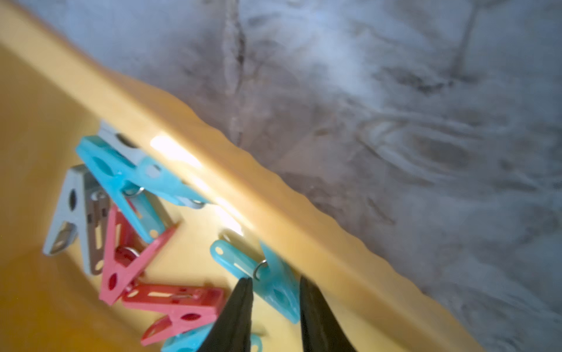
3D dist point (265, 260) to point (268, 142) (centimetres) ... 5.5
Euclidean point (507, 290)–point (347, 12) (centimetres) ... 14.6
Euclidean distance point (417, 64) to point (88, 19) (centimetres) ... 15.0
viewer distance to point (265, 260) (centimetres) ... 9.9
point (347, 12) depth estimate (centimetres) ... 8.1
